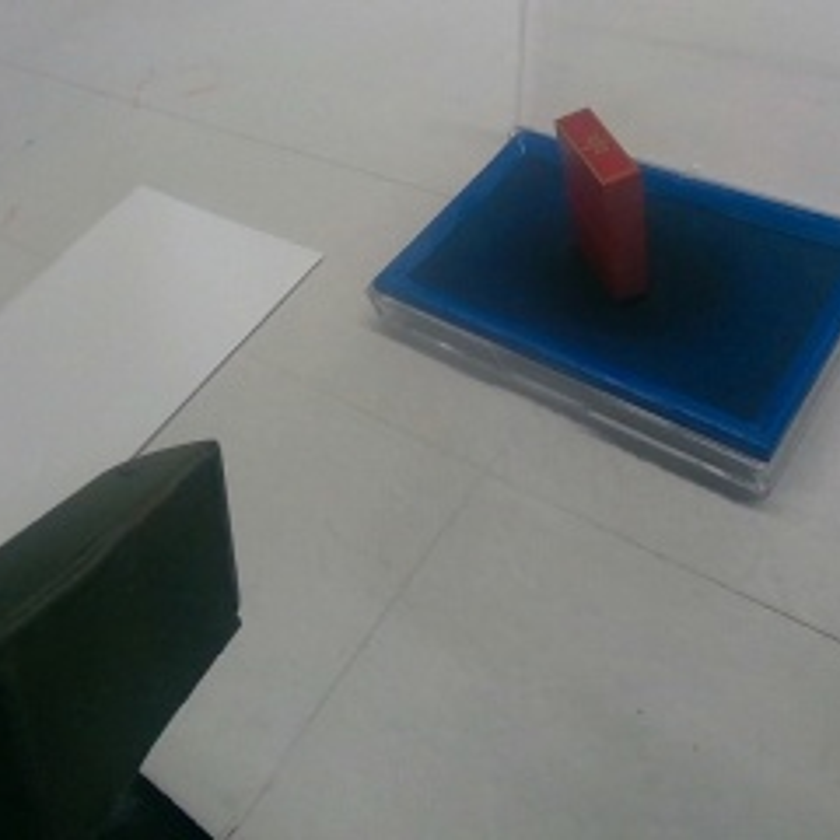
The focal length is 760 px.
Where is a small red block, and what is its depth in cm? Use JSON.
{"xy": [603, 201], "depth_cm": 19.2}
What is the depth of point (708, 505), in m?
0.196
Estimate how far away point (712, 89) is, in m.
0.271
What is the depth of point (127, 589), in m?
0.069
